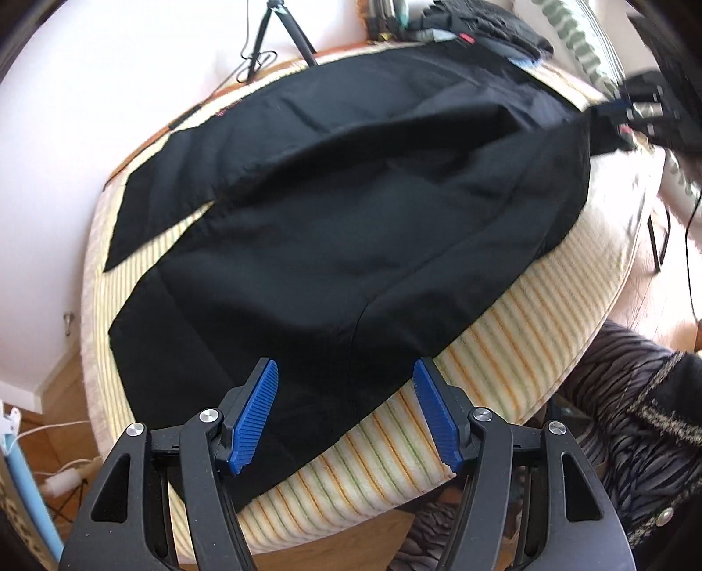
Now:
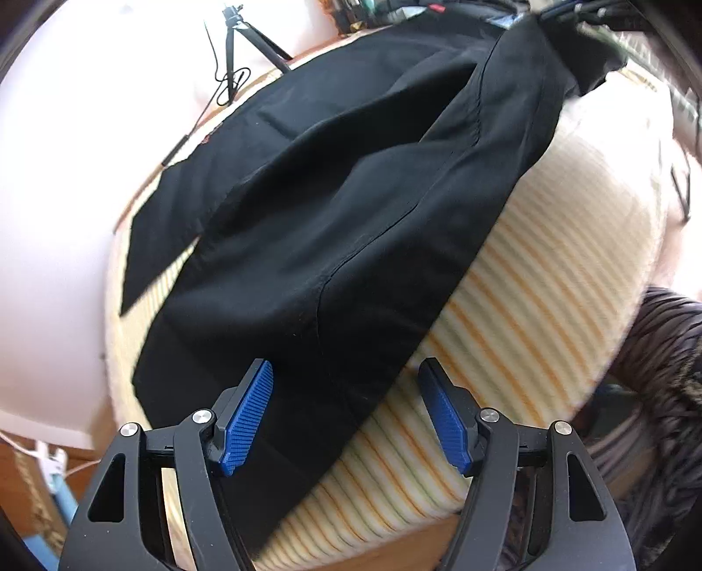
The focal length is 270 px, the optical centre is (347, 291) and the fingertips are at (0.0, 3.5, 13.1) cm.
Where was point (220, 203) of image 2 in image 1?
[239, 176]
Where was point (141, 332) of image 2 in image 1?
[129, 290]
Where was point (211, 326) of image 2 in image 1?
[219, 301]
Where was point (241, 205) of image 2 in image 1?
[264, 182]
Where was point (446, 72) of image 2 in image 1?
[472, 108]
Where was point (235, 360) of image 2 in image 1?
[240, 340]
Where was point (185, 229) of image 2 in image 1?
[193, 195]
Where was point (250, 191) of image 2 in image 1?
[275, 171]
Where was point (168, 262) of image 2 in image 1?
[170, 224]
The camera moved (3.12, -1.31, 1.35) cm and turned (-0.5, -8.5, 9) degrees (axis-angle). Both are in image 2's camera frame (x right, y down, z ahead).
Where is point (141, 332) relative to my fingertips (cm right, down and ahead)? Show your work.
Same point in image 1: (129, 290)
Lens distortion: significant, but it mostly cancels in the depth
With the camera's turn undone = (129, 290) rotated by (0.5, 8.5, -9) degrees = (190, 316)
Parallax in x = 190 − 141 = 49 px
Pixels from centre = 190 − 347 = -157 px
Depth = (focal length × move right − pixels from centre × move ahead) ÷ parallax = (270 × 3.12 − (-157) × 1.35) ÷ 49 = (842.4 − (-211.95)) ÷ 49 = 1054.35 ÷ 49 = 21.5 cm
Right of the camera ≈ -21.1 cm
Down from the camera ≈ 4.2 cm
From the fingertips = (right, down, depth) − fingertips = (-21.1, 4.2, 21.5) − (0.0, 3.5, 13.1) = (-21.1, 0.7, 8.4) cm
Between the fingers? no
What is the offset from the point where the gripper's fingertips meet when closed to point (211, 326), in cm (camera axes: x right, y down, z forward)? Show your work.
Same point in image 1: (219, 301)
Lens distortion: significant, but it mostly cancels in the depth
With the camera's turn undone = (219, 301) rotated by (0.5, 8.5, -9) degrees = (268, 314)
Parallax in x = 268 − 211 = 57 px
Pixels from centre = 268 − 347 = -79 px
Depth = (focal length × move right − pixels from centre × move ahead) ÷ parallax = (270 × 3.12 − (-79) × 1.35) ÷ 57 = (842.4 − (-106.65)) ÷ 57 = 949.05 ÷ 57 = 16.6 cm
Right of the camera ≈ -9.3 cm
Down from the camera ≈ 2.4 cm
From the fingertips = (right, down, depth) − fingertips = (-9.3, 2.4, 16.6) − (0.0, 3.5, 13.1) = (-9.3, -1.1, 3.5) cm
Between the fingers? no
